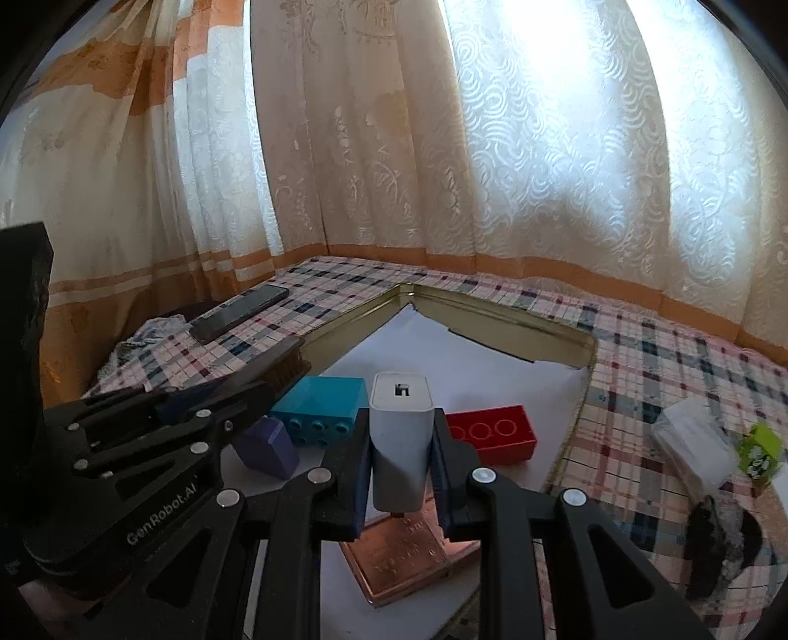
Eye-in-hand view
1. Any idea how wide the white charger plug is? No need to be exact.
19 millimetres.
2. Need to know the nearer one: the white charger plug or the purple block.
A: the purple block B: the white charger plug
B
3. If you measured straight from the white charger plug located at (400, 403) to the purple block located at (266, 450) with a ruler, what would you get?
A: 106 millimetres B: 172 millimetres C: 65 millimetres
A
